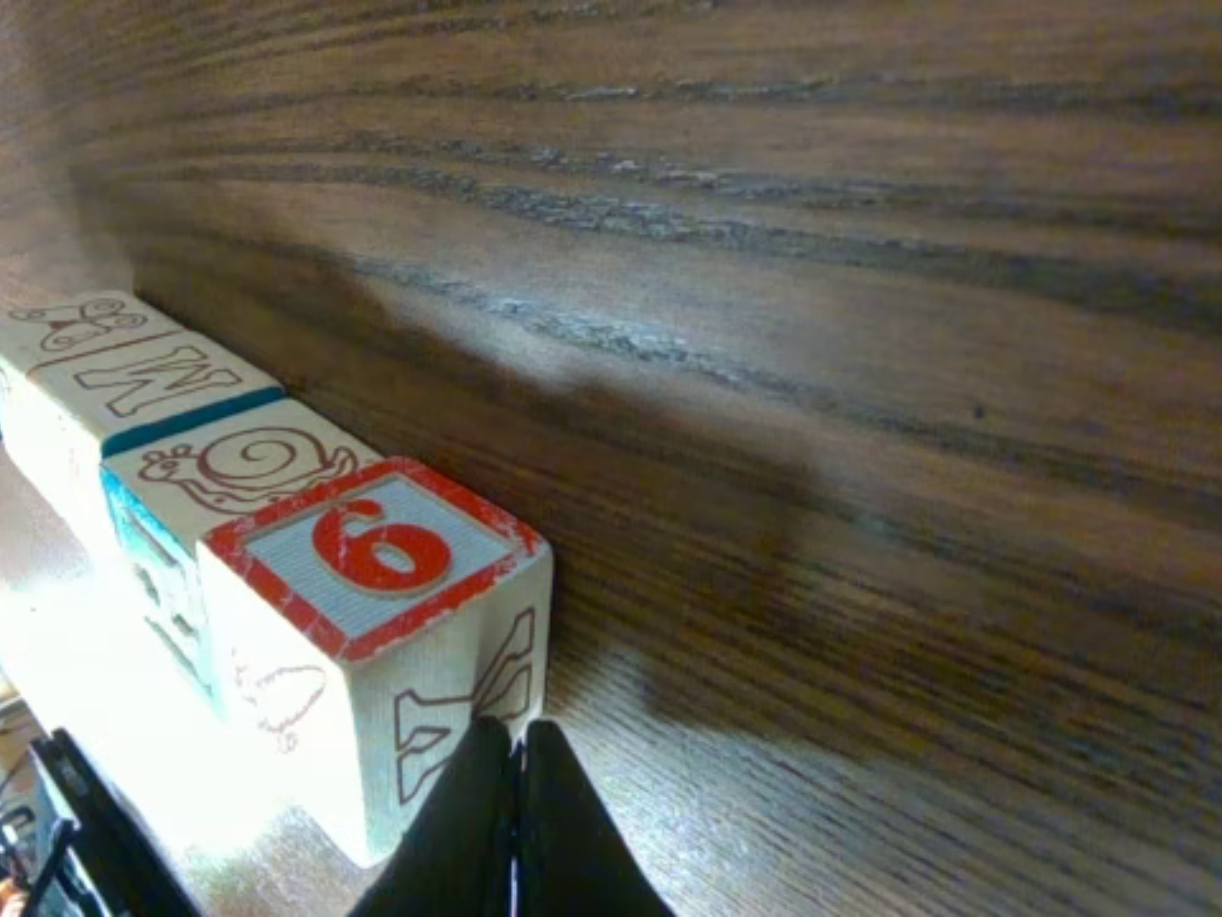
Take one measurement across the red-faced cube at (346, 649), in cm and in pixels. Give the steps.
Real span ≈ 3.9 cm
Endpoints: (257, 730), (501, 511)
Span in the image = √((501 − 257)² + (730 − 511)²) = 328 px
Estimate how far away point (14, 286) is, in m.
0.240
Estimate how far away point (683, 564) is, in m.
0.082
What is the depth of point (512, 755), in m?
0.086
